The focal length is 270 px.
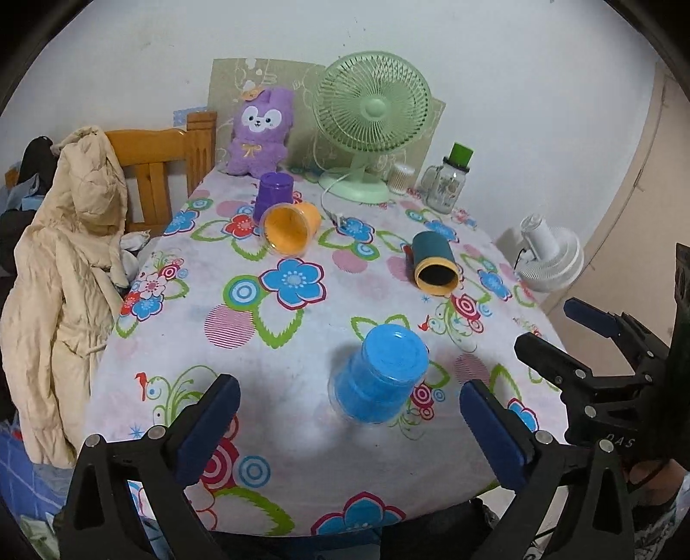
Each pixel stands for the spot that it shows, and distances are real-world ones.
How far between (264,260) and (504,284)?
1.474 feet

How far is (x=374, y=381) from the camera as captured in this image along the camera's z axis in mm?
182

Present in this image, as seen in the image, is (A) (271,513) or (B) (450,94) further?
(B) (450,94)

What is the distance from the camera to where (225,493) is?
150mm

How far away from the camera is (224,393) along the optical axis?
0.09m

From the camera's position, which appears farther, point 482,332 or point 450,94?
point 450,94

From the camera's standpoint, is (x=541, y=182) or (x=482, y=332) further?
(x=541, y=182)

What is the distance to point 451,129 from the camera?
22.99 inches

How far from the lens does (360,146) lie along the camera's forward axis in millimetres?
442

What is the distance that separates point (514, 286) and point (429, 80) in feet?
1.79

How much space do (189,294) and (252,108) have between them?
0.44 metres

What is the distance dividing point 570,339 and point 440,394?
1.35 metres

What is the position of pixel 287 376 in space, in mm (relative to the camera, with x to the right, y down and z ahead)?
(-57, 72, 241)

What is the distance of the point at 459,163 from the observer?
53.8 centimetres

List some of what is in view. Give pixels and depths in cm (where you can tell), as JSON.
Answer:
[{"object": "purple cup", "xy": [275, 194], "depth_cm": 35.9}, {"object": "teal cup", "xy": [434, 267]}, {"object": "orange cup", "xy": [291, 228], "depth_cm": 37.4}, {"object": "blue cup", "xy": [380, 375], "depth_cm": 17.7}, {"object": "flowered desk", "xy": [280, 345], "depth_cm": 26.3}]

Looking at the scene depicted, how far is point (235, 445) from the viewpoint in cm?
18.2

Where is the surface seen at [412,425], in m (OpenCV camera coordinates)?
(0.063, 0.122, 0.233)

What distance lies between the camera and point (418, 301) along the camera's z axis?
36.2cm
